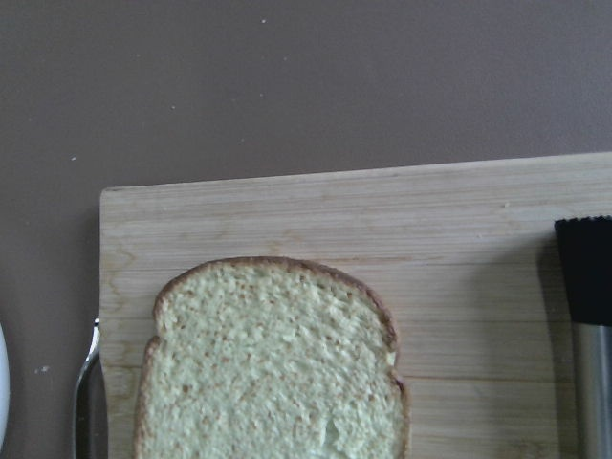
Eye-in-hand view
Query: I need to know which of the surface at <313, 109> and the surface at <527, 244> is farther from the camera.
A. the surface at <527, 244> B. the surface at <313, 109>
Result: B
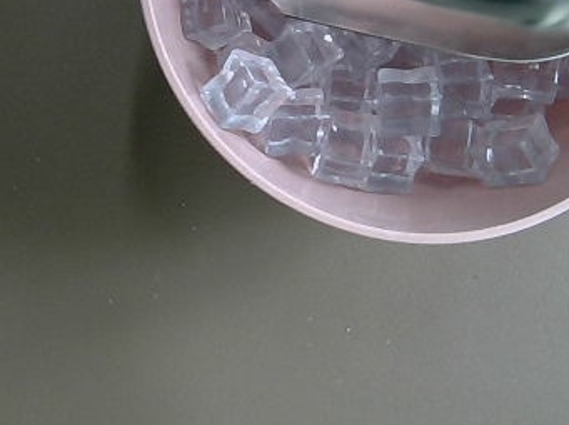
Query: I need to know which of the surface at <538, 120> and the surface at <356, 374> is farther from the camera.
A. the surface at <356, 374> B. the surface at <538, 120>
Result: A
